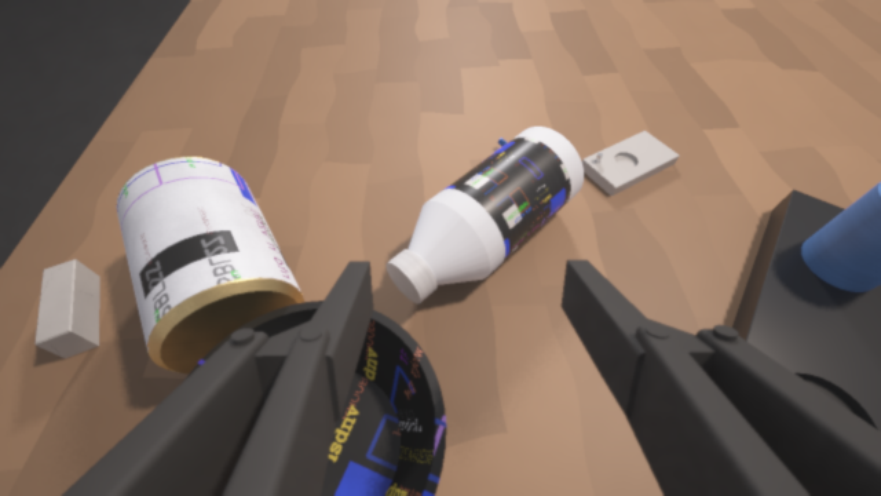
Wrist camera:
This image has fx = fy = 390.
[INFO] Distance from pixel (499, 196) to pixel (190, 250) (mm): 163
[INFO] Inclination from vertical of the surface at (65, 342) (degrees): 1
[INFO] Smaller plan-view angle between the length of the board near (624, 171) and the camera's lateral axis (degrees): 30
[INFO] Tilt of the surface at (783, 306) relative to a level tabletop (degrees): 0
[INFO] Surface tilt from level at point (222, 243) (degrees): 26
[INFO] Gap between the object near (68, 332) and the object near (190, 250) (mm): 40
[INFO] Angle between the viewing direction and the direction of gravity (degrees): 35
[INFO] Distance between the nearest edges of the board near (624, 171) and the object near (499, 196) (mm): 41
